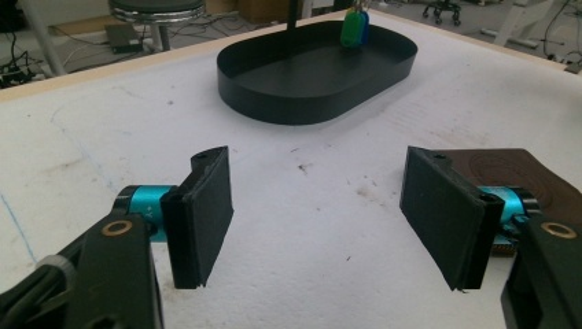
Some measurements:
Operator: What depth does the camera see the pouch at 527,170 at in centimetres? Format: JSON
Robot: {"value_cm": 22.5}
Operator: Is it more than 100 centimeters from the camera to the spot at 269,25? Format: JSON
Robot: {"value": true}
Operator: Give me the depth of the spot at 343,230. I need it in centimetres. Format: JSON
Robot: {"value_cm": 20.0}
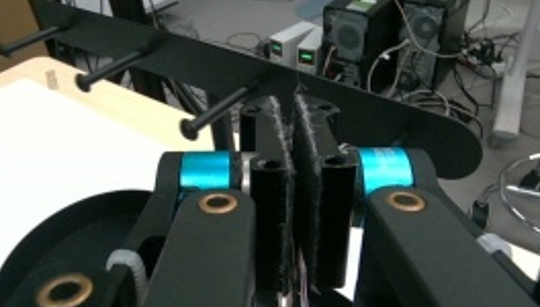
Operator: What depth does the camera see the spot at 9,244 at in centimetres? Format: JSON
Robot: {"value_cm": 36.6}
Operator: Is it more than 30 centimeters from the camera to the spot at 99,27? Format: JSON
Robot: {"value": false}
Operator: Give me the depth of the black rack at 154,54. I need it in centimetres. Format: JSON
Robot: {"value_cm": 21.5}
